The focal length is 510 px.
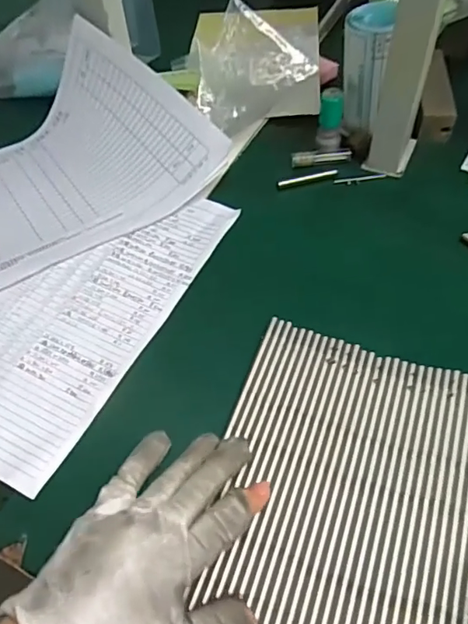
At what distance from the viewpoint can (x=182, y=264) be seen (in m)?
0.440

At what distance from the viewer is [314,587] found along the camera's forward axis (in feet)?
0.929

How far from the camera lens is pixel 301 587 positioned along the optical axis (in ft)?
0.927

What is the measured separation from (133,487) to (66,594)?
0.075 metres

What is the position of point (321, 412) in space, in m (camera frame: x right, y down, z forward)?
(0.060, 0.069, 0.349)

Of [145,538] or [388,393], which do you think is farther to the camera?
[388,393]

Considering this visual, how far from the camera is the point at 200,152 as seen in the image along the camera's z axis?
19.00 inches

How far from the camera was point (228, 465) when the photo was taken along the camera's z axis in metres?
0.312

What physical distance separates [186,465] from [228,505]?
40 mm

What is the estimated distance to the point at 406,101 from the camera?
444 mm

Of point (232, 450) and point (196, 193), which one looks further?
point (196, 193)

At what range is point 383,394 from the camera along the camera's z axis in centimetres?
35.3

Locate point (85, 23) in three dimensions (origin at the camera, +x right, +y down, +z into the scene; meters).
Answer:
(-0.143, -0.276, 0.511)

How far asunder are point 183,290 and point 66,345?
10.2 centimetres

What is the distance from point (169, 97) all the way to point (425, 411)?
0.367m

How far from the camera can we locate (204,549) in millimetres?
272

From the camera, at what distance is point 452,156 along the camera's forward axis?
1.673 ft

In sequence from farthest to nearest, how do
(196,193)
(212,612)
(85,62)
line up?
(85,62), (196,193), (212,612)

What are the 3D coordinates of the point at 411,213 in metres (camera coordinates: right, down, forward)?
(0.163, -0.089, 0.477)

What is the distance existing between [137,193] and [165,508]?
303 millimetres

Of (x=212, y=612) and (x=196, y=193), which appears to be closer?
(x=212, y=612)

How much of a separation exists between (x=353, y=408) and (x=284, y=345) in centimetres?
6.9

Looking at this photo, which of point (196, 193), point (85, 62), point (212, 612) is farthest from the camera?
point (85, 62)
